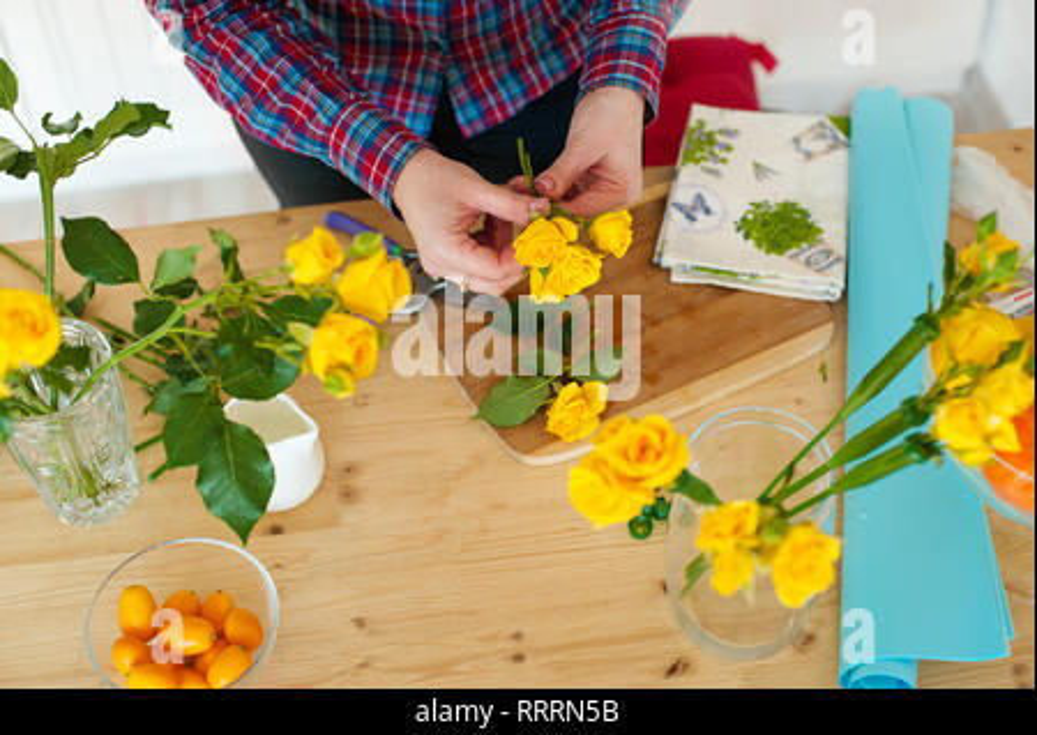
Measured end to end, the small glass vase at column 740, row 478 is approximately 20 centimeters.
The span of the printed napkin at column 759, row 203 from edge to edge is 17 centimeters.
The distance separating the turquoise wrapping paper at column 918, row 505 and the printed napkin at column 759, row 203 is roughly 36 centimeters.
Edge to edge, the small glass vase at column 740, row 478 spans 12 centimeters.
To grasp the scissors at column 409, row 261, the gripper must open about 6 centimeters.
